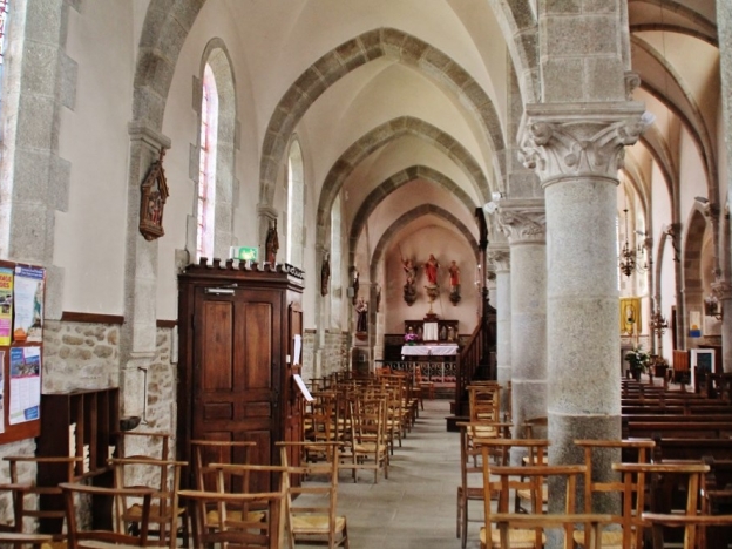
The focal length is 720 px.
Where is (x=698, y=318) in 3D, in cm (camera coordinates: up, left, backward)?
(-107, -810, -1773)

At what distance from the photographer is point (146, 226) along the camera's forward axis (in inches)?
270

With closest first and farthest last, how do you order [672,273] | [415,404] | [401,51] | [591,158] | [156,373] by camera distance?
[591,158] → [156,373] → [401,51] → [415,404] → [672,273]

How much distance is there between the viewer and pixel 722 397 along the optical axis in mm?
9845

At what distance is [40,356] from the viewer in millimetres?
5313

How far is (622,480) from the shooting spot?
4880mm

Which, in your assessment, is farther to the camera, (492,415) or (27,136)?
(492,415)

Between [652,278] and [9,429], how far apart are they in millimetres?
19107

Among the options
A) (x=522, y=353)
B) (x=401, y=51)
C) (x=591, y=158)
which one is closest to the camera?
(x=591, y=158)

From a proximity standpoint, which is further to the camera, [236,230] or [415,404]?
[415,404]

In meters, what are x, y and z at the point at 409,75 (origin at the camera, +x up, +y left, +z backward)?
(4.03, -0.89, -14.66)

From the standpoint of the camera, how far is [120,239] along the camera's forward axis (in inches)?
263

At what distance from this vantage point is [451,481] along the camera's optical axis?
8.47 meters

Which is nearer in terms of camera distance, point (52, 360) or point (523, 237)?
point (52, 360)

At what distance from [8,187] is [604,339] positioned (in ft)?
14.6

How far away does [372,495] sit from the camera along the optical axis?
765cm

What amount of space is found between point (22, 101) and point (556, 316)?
14.0ft

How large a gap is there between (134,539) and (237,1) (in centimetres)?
822

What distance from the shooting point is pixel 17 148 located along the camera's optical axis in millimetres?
5360

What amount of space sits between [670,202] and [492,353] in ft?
21.8

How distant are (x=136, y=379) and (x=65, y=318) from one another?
45.9 inches

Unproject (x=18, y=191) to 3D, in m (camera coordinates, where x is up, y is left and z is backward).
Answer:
(0.62, 2.60, -5.35)

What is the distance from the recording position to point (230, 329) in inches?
294
